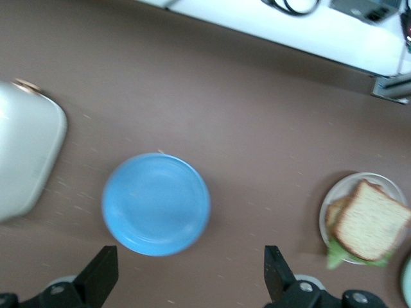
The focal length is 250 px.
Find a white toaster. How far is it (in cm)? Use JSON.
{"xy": [26, 161], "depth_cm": 38.0}
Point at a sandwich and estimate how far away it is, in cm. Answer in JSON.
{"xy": [371, 221], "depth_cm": 51.0}
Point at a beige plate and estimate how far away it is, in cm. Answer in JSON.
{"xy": [345, 187], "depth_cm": 53.1}
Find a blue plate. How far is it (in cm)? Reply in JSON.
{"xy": [155, 203], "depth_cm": 49.1}
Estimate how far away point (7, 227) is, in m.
0.471
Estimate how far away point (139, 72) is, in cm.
48.0
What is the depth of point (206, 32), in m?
0.491
